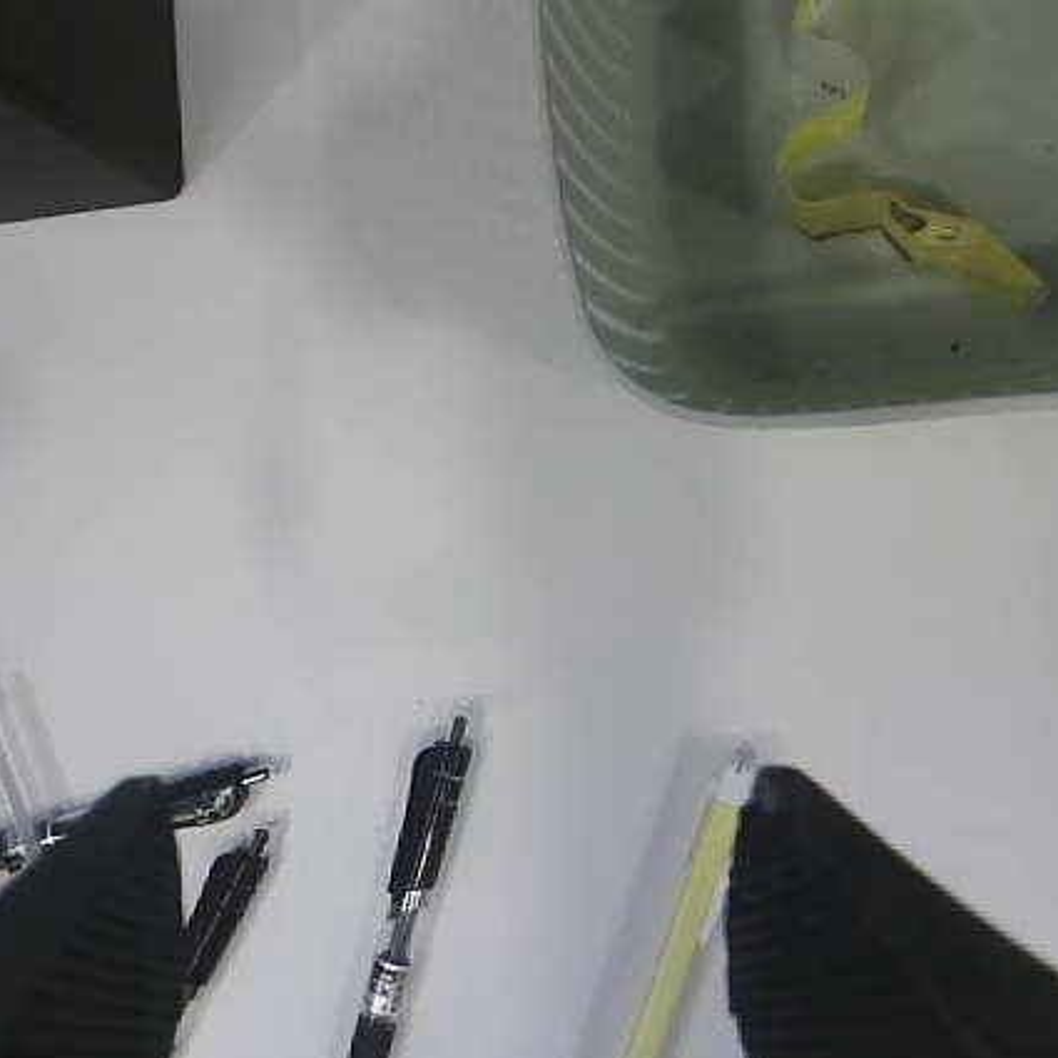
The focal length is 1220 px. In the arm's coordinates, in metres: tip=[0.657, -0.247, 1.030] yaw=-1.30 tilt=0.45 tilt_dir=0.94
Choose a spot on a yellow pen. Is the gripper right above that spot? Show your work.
Yellow pen: at (693, 922)
Where the gripper would land: (671, 578)
Gap right in the image ≈ 0.009 m
Gap up in the image ≈ -0.093 m
Image right, in the arm's axes = (cos(yaw), sin(yaw)) = (cos(-1.30), sin(-1.30)) = (0.267, -0.964)
Image up, in the arm's axes = (-sin(yaw), cos(yaw)) = (0.964, 0.267)
Move = gap right · image right + gap up · image up = 0.009 · (0.267, -0.964) + (-0.093) · (0.964, 0.267) = (-0.087, -0.034) m
New position = tip + move = (0.657, -0.247) + (-0.087, -0.034) = (0.570, -0.281) m
Length of the move = √((-0.087)² + (-0.034)²) = 0.093 m
Lined up (within 0.02 m)? 0.093 ≥ 0.02, so no
